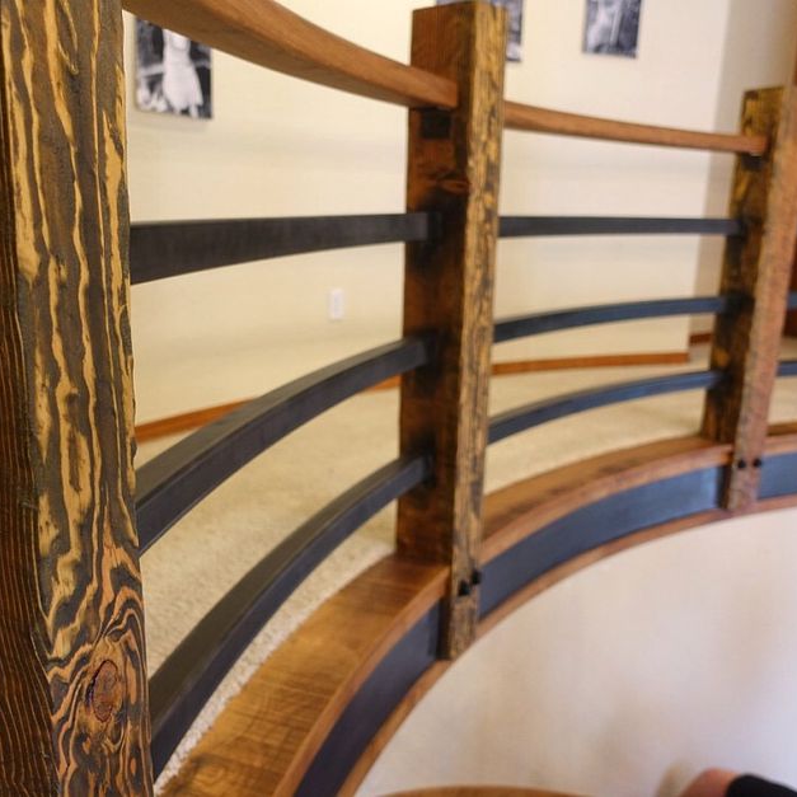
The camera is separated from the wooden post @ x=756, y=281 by 289 cm.
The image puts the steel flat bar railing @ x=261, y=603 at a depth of 156 cm.
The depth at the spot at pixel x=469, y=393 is 208 cm.
